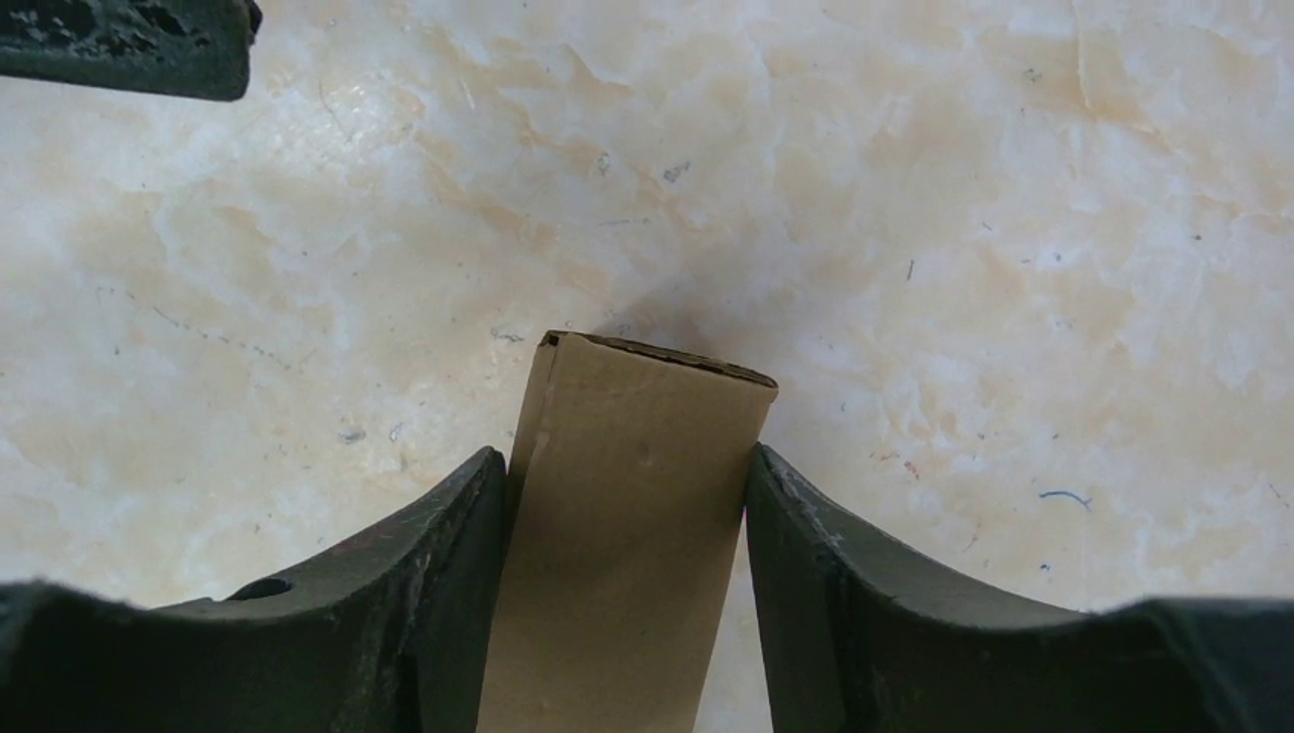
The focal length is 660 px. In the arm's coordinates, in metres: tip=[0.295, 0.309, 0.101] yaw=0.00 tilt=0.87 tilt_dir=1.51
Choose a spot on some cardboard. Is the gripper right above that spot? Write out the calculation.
Cardboard: pixel (640, 423)
Spot straight below the gripper: (629, 461)
Gap right in the image: about 0.001 m
Gap up in the image: about 0.010 m
Image right, in the arm's axes = (cos(yaw), sin(yaw)) = (cos(0.00), sin(0.00)) = (1.000, 0.000)
Image up, in the arm's axes = (-sin(yaw), cos(yaw)) = (0.000, 1.000)
Move = gap right * image right + gap up * image up = 0.001 * (1.000, 0.000) + 0.010 * (0.000, 1.000) = (0.001, 0.010) m
Goal = tip + move = (0.295, 0.309) + (0.001, 0.010) = (0.296, 0.319) m
Length of the move = sqrt(0.001^2 + 0.010^2) = 0.010 m
Lined up (within 0.02 m)? 0.010 < 0.02, so yes
